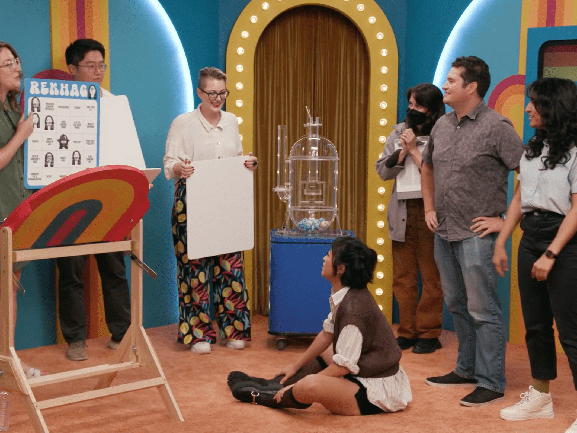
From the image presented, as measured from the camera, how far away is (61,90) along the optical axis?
3.07 meters

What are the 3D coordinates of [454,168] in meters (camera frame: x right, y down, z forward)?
(0.74, -0.21, 3.29)

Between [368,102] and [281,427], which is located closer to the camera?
[281,427]

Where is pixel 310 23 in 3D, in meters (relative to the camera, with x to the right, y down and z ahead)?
(0.14, -1.26, 4.82)

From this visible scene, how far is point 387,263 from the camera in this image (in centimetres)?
481

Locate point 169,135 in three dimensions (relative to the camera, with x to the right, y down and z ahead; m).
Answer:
(-0.67, -0.45, 4.11)

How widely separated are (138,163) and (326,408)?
150 centimetres

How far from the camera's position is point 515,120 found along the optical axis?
431 centimetres

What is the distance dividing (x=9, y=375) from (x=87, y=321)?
1670 mm

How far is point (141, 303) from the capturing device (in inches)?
121

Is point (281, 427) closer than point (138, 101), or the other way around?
point (281, 427)

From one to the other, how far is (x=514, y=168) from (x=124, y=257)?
2.35 metres

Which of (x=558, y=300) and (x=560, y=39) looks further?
(x=560, y=39)

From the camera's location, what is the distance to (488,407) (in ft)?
10.7

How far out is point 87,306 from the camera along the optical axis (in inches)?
171

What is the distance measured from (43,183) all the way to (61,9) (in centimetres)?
140

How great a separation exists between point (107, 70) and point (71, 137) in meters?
1.22

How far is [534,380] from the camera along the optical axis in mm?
3138

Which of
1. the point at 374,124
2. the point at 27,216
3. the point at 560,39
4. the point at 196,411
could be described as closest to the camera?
the point at 27,216

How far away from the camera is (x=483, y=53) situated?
4.44 meters

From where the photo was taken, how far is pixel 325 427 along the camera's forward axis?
298 centimetres

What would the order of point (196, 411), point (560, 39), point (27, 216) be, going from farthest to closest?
point (560, 39) → point (196, 411) → point (27, 216)

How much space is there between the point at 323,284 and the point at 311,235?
0.97 feet
